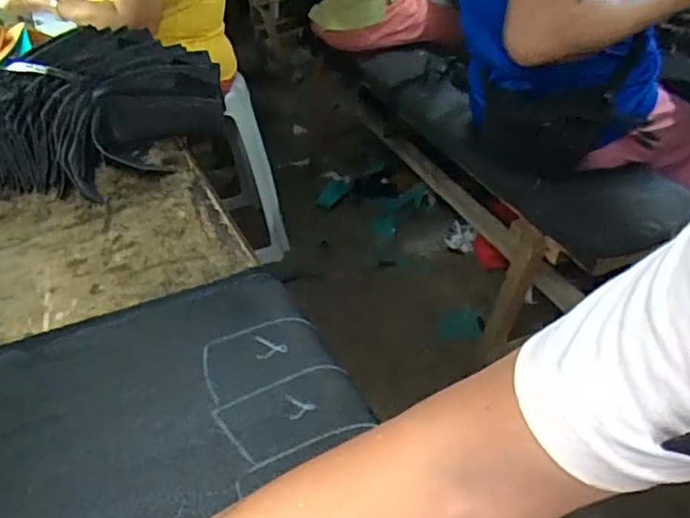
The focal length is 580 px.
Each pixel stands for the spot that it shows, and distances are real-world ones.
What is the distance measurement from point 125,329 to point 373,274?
47.68 inches

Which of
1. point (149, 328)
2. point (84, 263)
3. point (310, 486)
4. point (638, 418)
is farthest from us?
point (84, 263)

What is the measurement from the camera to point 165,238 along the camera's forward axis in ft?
2.330

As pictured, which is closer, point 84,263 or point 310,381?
point 310,381

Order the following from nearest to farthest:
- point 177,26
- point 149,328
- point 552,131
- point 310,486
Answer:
point 310,486 → point 149,328 → point 552,131 → point 177,26

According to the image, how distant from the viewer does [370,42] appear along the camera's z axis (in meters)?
1.759

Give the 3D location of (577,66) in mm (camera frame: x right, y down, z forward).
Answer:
(382, -319, 974)

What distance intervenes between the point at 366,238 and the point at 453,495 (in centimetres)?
162.5

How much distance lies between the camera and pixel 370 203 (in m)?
2.058

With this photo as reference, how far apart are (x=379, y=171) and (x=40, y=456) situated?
1771 mm

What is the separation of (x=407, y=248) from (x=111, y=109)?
114.7 centimetres

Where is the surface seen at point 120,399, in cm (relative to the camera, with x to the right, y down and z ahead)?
(-20.6, 12.8, 52.5)

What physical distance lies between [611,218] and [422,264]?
30.68 inches

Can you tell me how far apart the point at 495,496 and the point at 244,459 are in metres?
0.234

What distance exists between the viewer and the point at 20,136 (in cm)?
74.9

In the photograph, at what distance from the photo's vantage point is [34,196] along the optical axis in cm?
79.2

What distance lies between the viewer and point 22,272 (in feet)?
2.189

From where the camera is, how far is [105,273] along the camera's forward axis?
66.4cm

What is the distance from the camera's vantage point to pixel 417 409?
323mm

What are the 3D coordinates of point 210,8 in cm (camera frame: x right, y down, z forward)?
(-31.8, -59.1, 134.0)

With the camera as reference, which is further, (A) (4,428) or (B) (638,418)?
(A) (4,428)

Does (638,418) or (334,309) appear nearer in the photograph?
(638,418)

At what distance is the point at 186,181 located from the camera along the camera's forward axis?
0.812 m
